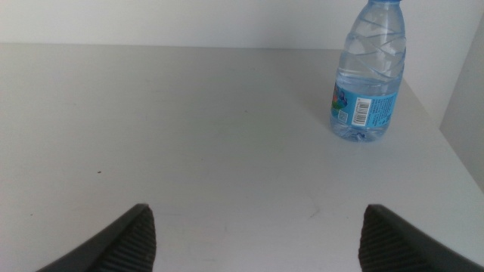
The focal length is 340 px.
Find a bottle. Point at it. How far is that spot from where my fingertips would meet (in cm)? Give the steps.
Where the fingertips would meet: pixel (261, 226), depth ≈ 11.9 cm
Bottle: pixel (372, 59), depth ≈ 33.0 cm
Forward = object depth - fingertip depth = 33.0 - 11.9 = 21.1 cm
Right of the fingertips ≈ 11.8 cm
Down from the fingertips ≈ -10.5 cm
Straight-line distance = √(forward² + right² + down²) = √(21.1² + 11.8² + (-10.5)²) = 26.4 cm
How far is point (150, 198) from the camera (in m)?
0.329
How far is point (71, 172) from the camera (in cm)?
35.6
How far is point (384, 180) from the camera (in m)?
0.351
